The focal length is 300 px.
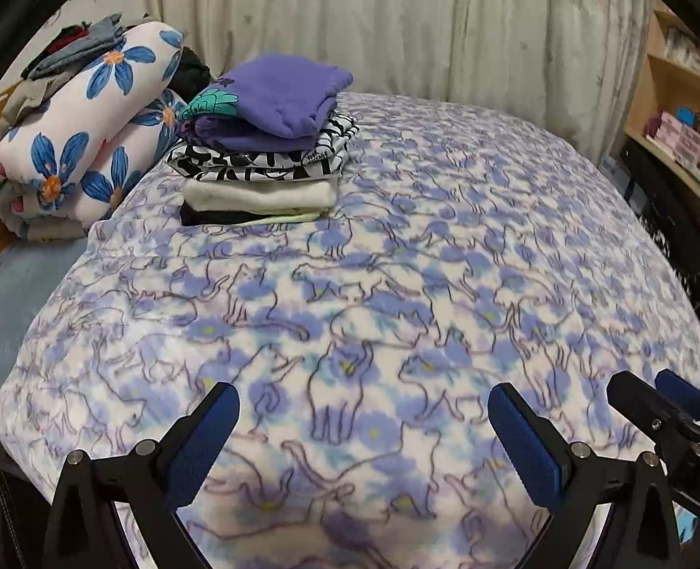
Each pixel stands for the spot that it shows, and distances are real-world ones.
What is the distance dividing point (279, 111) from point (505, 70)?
48.44 inches

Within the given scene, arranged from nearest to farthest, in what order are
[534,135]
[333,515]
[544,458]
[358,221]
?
1. [544,458]
2. [333,515]
3. [358,221]
4. [534,135]

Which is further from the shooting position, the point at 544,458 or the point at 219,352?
the point at 219,352

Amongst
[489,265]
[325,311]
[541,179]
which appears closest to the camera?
[325,311]

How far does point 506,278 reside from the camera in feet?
1.337

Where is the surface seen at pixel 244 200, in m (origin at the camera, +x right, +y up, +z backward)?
(-0.174, 0.139, -0.452)

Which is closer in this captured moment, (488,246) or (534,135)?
(488,246)

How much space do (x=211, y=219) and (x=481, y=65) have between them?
1309 mm

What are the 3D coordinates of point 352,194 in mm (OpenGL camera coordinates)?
(5, 169, -534)

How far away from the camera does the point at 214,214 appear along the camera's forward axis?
0.468 meters

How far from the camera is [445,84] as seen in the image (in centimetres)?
109.1

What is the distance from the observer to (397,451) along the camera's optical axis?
23.8 centimetres

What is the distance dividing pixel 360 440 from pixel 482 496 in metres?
0.130

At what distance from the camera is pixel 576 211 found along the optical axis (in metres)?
0.560

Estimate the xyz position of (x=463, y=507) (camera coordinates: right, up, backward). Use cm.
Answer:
(9.9, -19.6, -19.2)

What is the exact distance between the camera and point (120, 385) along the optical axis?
0.249 metres

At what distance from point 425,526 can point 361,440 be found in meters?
0.102

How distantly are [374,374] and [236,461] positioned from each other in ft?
0.542

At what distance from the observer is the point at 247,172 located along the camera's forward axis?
1.381 ft

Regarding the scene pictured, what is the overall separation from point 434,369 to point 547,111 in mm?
1523

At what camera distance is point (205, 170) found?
411 millimetres

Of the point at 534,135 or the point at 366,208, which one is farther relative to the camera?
the point at 534,135

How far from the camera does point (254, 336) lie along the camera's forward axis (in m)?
0.322
